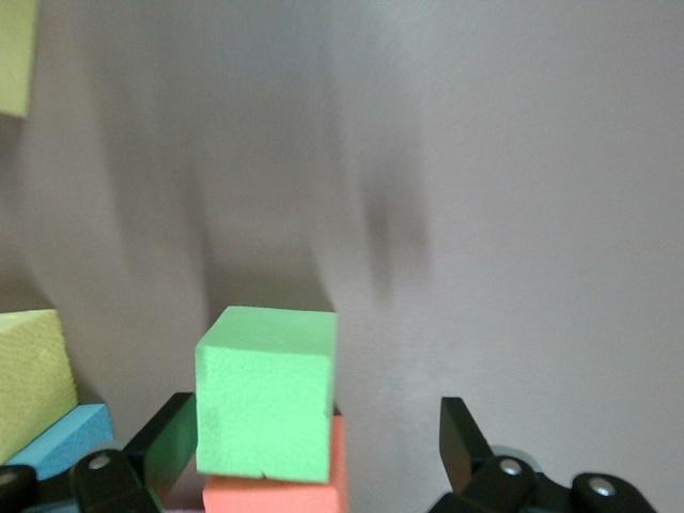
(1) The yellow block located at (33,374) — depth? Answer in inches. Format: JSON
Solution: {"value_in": 8.5}
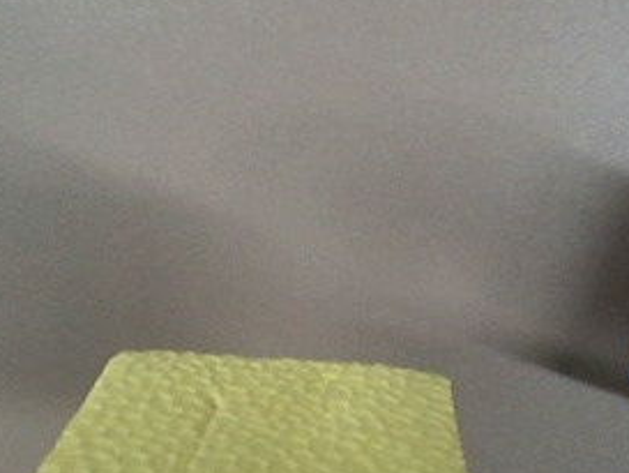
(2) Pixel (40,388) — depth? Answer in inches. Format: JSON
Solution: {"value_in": 10.5}
